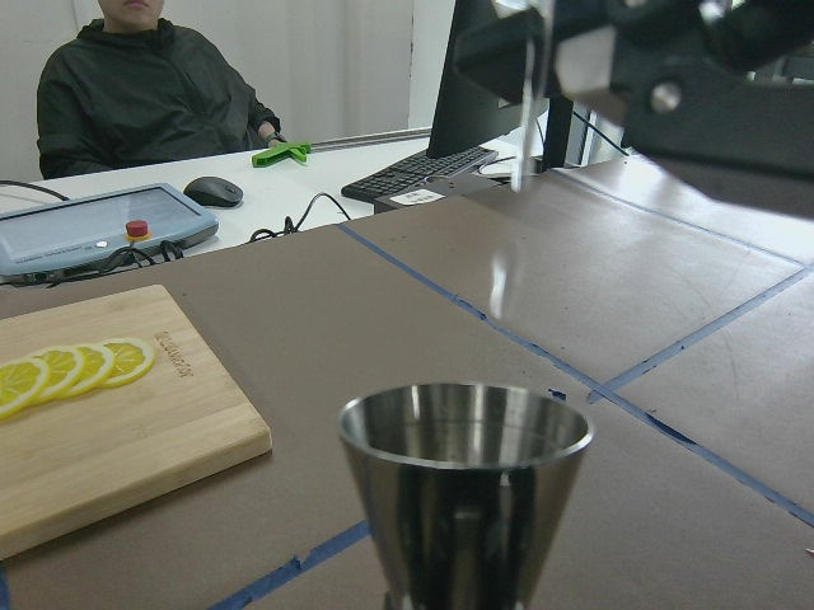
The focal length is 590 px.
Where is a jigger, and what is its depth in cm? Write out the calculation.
Position in the image: (464, 491)
Edges: (359, 496), (569, 496)
Size in the image = 569 - 359 = 210 px
Real size: about 3.9 cm
Distance from the camera = focal length * real size / size in the image = 590 * 3.9 / 210 = 11.0 cm
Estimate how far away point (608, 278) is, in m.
0.636
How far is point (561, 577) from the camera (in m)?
0.317
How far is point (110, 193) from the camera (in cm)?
97.7
